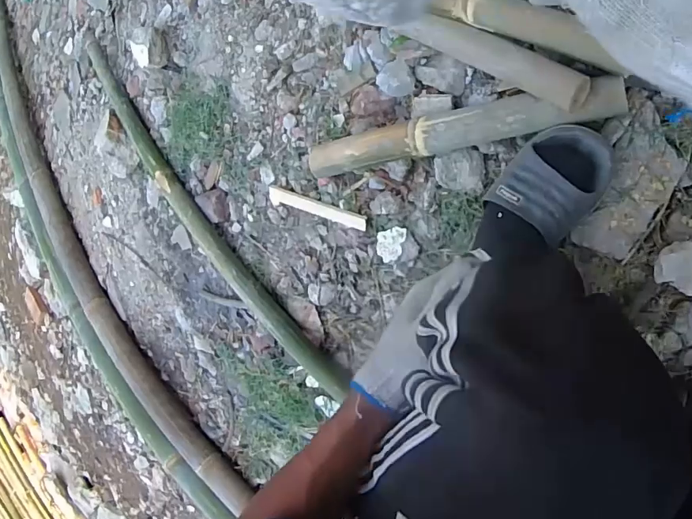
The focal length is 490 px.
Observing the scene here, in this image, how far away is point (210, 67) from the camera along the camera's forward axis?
0.770 meters

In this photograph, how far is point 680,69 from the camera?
0.569 ft

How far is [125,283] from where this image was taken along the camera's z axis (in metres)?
0.999

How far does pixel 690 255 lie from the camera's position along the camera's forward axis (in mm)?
425

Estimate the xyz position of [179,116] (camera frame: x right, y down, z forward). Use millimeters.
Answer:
(-310, -235, 811)

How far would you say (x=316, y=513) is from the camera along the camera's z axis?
1.224ft

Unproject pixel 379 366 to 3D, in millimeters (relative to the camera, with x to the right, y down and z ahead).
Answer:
(25, 90, 406)

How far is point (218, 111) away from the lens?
77.4 cm

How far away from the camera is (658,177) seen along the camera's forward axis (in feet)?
1.470

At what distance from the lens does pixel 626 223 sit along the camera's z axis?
1.562 feet

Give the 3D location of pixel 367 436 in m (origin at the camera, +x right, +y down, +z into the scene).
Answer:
(0.011, 0.148, 0.392)

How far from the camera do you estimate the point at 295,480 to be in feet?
1.214
